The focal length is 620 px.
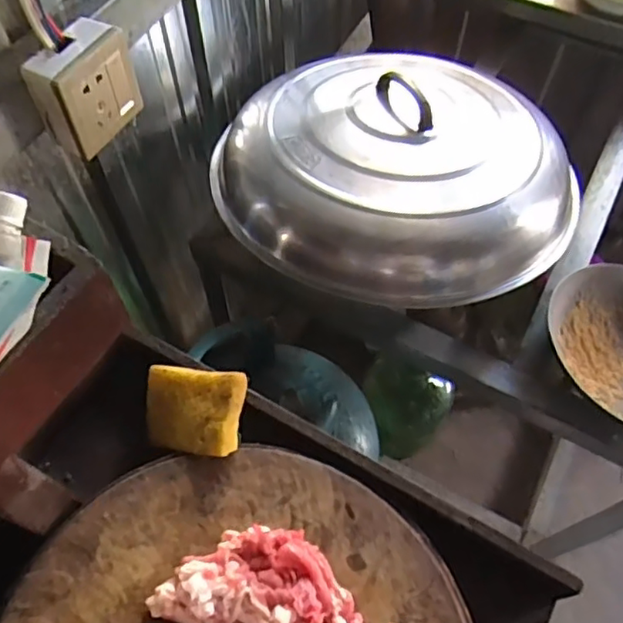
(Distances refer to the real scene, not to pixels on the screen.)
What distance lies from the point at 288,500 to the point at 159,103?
1.707 ft

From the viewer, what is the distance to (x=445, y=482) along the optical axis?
4.464ft

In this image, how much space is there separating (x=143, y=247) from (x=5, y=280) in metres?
0.60

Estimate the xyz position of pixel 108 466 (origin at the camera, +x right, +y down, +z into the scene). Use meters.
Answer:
(-0.189, 0.144, 0.576)

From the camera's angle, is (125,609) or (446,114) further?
(446,114)

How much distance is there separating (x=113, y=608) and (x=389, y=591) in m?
0.22

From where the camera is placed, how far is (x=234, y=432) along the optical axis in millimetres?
527

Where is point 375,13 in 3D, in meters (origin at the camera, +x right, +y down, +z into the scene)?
(0.102, -0.479, 0.995)

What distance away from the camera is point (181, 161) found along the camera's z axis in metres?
0.88

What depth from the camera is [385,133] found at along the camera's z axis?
0.76 meters

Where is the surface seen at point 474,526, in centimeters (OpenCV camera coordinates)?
(13.4, 17.6, 50.8)

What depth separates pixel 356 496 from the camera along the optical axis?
52.4cm

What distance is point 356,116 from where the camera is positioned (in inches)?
30.44

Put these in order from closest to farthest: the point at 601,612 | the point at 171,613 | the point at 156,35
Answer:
the point at 171,613
the point at 156,35
the point at 601,612

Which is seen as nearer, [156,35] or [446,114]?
[156,35]

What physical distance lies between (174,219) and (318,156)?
0.30 m

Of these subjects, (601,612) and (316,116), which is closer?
(316,116)

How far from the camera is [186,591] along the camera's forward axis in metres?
0.46

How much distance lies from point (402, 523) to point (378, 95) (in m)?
0.53

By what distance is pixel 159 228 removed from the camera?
913 millimetres

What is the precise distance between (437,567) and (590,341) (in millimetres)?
412

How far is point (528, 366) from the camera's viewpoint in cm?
74.1

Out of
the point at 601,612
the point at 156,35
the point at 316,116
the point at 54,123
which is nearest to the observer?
the point at 54,123
